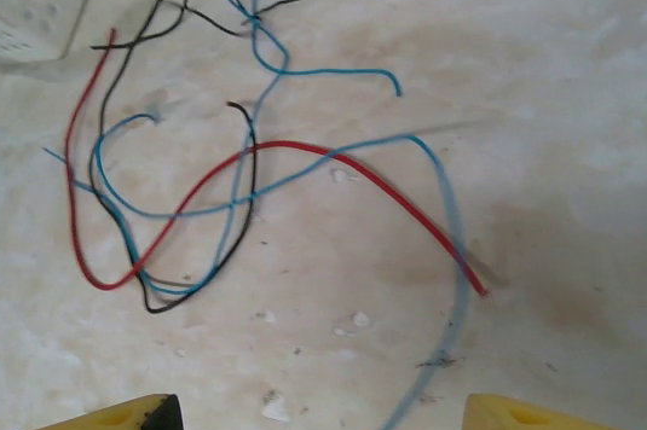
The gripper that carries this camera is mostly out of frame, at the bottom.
tell me up or down in the wrist image to point at the white basket at x=7, y=0 Should be up.
Lateral offset direction of the white basket at x=7, y=0 relative to the TCP: left or right? For the white basket at x=7, y=0, it's left.
By how much should the gripper move forward to bring its tips level with the white basket at x=7, y=0 in cm? No need to be exact. 31 cm or so.
